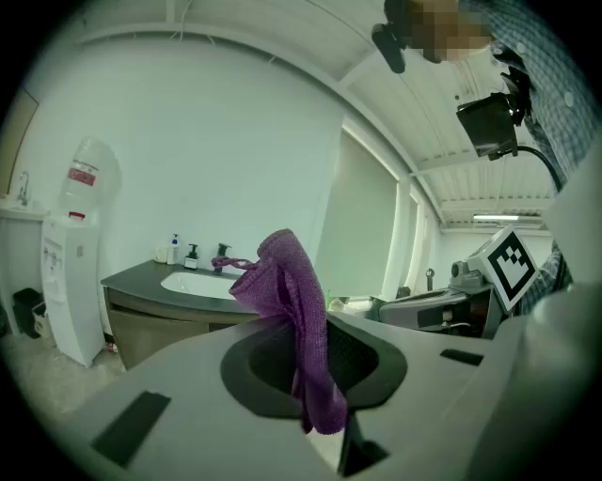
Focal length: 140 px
Which object lies further away from the lens, the spot at [289, 341] or the spot at [182, 283]? The spot at [182, 283] is the farther one.
How far into the scene is the spot at [426, 243], counting from the camera? It's about 272.5 cm away.
What's the distance from my viewpoint to the cloth seen at [295, 319]? 8.5 cm, roughly.
The spot at [435, 261] vs the spot at [253, 118]: is the first one farther from the camera? Reply YES or NO. YES
I need to know if the spot at [279, 316] is closer than 6 cm to the camera. Reply YES or NO. NO
